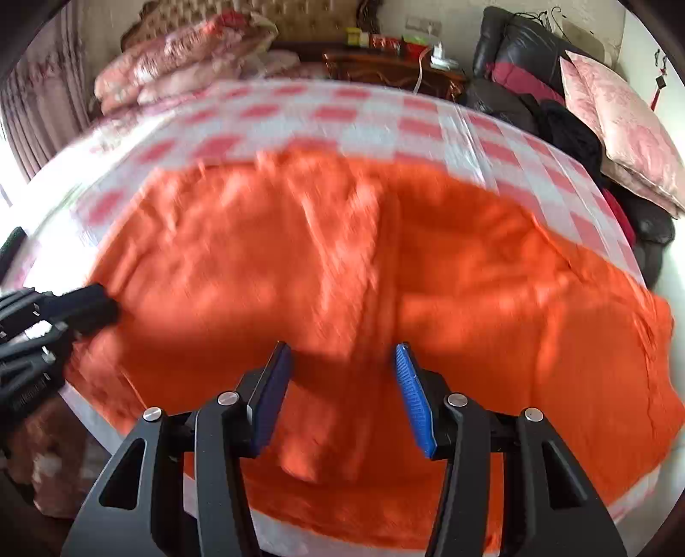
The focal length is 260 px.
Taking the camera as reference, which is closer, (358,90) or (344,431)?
(344,431)

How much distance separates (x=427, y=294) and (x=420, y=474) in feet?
0.311

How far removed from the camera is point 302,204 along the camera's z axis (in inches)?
6.40

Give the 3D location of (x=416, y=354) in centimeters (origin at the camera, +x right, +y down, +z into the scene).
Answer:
(3.4, 3.4, 11.8)

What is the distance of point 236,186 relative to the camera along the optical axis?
17.3 centimetres

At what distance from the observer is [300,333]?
0.121m

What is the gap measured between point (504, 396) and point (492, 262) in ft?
0.291

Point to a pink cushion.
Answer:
(621, 124)

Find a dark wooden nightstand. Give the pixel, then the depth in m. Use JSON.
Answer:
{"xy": [385, 69], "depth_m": 0.751}

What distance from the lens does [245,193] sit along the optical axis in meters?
0.168

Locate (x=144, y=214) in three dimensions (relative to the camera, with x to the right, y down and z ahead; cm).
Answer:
(-16.8, -5.8, 17.0)

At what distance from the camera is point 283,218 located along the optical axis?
0.158 meters

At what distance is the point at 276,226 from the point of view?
155mm

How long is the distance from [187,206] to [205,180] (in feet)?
0.091

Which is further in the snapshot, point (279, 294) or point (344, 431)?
point (279, 294)

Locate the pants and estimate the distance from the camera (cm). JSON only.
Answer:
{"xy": [364, 266], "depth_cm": 13.5}

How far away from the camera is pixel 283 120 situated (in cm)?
28.4

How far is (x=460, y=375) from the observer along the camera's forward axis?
11.1 centimetres

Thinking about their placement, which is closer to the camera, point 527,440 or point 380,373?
point 527,440

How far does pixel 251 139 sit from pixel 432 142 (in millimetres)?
209
